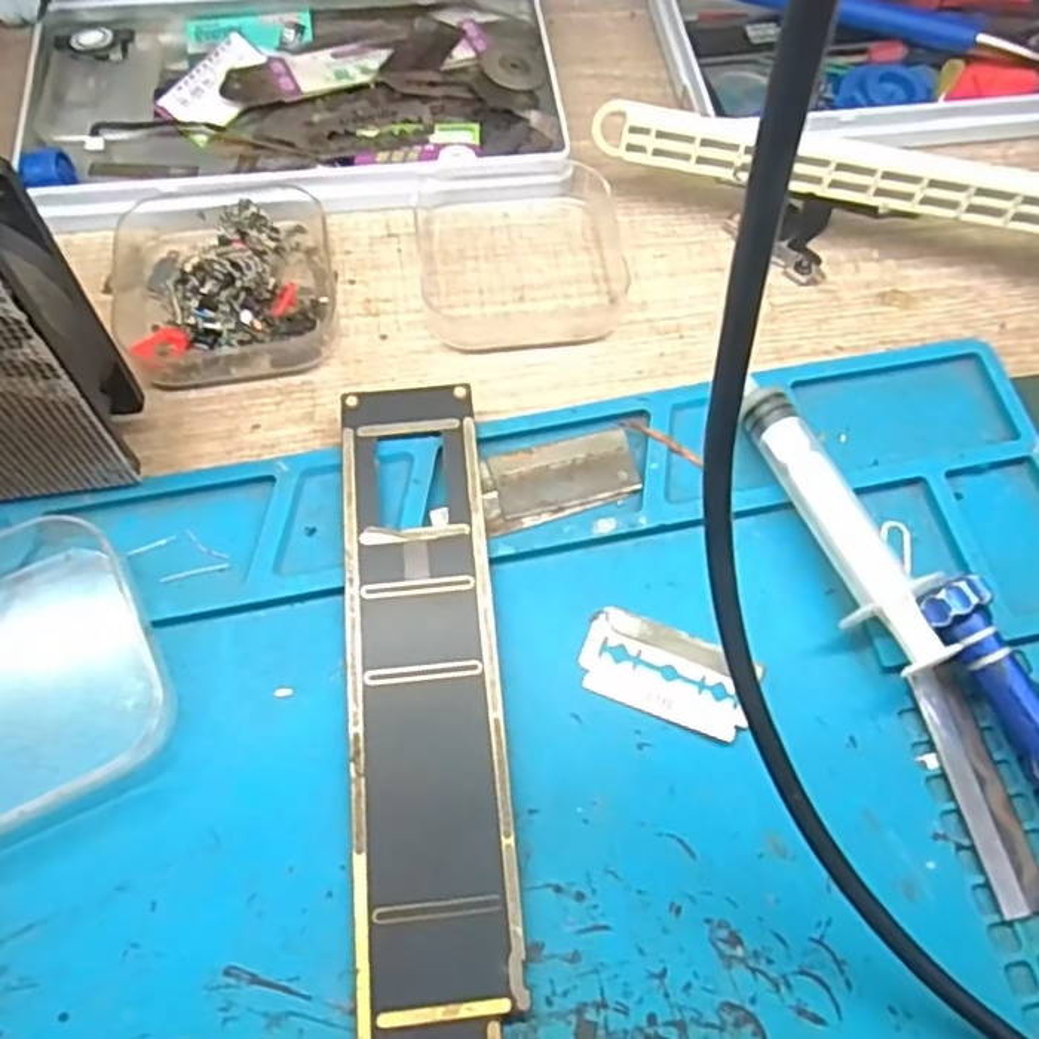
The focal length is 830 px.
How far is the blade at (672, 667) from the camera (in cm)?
20.2
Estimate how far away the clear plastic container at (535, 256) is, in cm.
25.8
